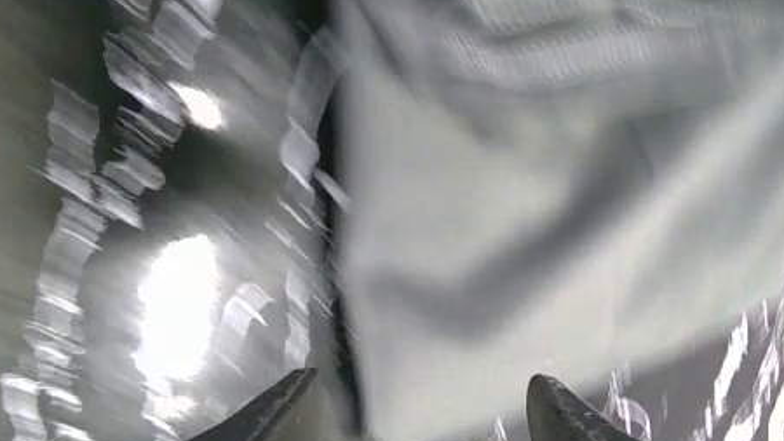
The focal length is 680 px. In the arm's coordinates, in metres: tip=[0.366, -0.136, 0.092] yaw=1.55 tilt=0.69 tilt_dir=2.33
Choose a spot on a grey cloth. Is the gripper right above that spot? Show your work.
Grey cloth: pixel (607, 79)
Where the gripper would land: (291, 274)
Gap right in the picture ≈ 0.122 m
Gap up in the picture ≈ 0.057 m
Picture right, in the arm's axes = (cos(yaw), sin(yaw)) = (cos(1.55), sin(1.55)) = (0.021, 1.000)
Picture up, in the arm's axes = (-sin(yaw), cos(yaw)) = (-1.000, 0.021)
Move = gap right × picture right + gap up × picture up = 0.122 × (0.021, 1.000) + 0.057 × (-1.000, 0.021) = (-0.054, 0.123) m
New position = tip + move = (0.366, -0.136) + (-0.054, 0.123) = (0.312, -0.013) m
Length of the move = √((-0.054)² + 0.123²) = 0.134 m
Lined up (within 0.02 m)? 0.134 ≥ 0.02, so no
